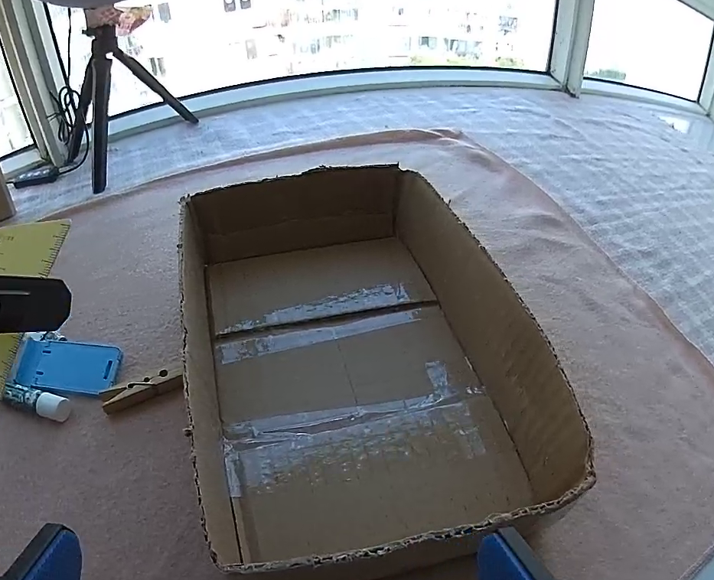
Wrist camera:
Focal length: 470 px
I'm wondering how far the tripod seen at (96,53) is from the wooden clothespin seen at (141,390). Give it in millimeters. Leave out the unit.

417

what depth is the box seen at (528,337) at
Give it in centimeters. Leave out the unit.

23.5

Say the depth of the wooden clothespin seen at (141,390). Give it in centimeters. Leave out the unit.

25.3

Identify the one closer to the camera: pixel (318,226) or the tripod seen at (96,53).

pixel (318,226)

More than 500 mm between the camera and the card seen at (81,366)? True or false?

false

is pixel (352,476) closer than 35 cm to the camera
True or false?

true

